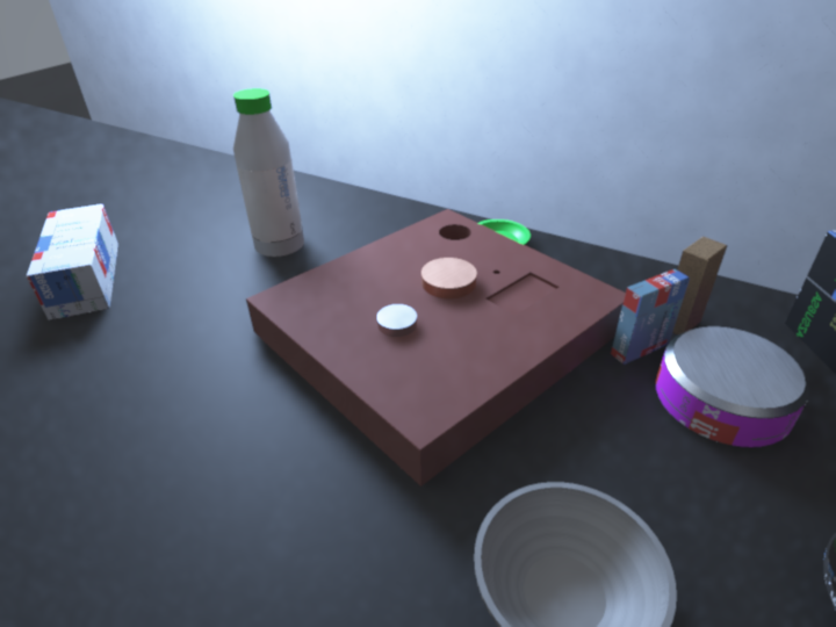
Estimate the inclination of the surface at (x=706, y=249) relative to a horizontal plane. 0 degrees
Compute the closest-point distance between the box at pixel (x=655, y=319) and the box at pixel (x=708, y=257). 0.012 m
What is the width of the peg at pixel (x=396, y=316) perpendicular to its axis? 0.028 m
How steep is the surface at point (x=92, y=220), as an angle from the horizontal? 1 degree
